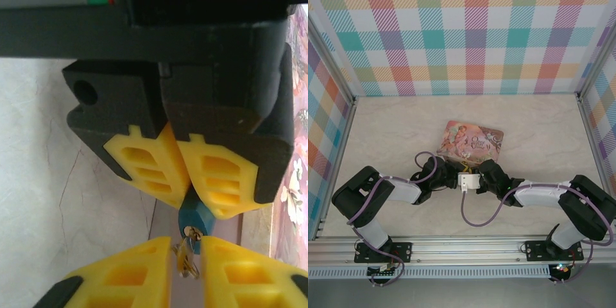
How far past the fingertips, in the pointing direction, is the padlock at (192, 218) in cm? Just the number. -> 0.8
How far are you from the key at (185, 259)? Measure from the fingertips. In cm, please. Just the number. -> 0.8
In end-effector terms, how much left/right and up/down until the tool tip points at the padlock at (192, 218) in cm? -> 0.2 to the right, 0.8 up
